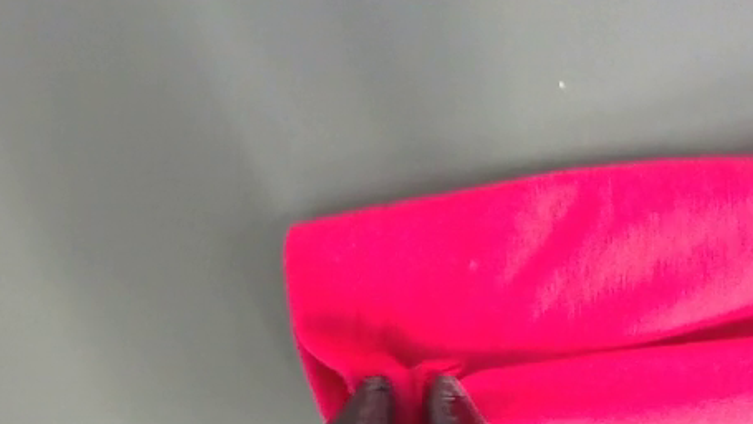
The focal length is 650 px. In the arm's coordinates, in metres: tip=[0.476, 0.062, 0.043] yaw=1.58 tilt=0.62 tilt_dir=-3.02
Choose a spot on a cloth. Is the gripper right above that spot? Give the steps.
Cloth: at (687, 335)
Going straight down, the gripper lands at: (408, 393)
Offset right in the picture: about 0.063 m
Offset up in the picture: about 0.013 m
Picture right, in the arm's axes = (cos(yaw), sin(yaw)) = (cos(1.58), sin(1.58)) = (-0.009, 1.000)
Picture up, in the arm's axes = (-sin(yaw), cos(yaw)) = (-1.000, -0.009)
Move = offset right * picture right + offset up * picture up = 0.063 * (-0.009, 1.000) + 0.013 * (-1.000, -0.009) = (-0.014, 0.063) m
Target = tip + move = (0.476, 0.062) + (-0.014, 0.063) = (0.462, 0.125) m
Length of the move = sqrt((-0.014)^2 + 0.063^2) = 0.065 m
Lined up (within 0.02 m)? 0.065 >= 0.02, so no
